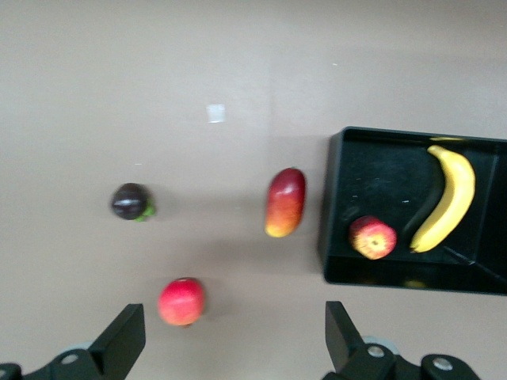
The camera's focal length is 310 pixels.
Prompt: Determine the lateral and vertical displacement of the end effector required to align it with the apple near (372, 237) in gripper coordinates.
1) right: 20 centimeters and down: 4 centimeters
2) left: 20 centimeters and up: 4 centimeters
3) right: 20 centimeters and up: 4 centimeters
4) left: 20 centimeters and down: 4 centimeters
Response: 1

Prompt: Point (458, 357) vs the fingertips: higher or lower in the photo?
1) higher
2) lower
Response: 2

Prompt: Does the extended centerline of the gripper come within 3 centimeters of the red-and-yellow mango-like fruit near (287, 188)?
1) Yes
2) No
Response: 2

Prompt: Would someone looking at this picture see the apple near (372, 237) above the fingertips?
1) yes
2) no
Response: 1

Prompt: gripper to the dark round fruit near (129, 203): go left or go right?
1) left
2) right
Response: 1

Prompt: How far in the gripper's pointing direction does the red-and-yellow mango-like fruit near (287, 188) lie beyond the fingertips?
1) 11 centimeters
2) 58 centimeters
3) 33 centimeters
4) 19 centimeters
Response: 3

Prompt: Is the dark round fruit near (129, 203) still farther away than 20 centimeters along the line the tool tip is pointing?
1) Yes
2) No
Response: 1

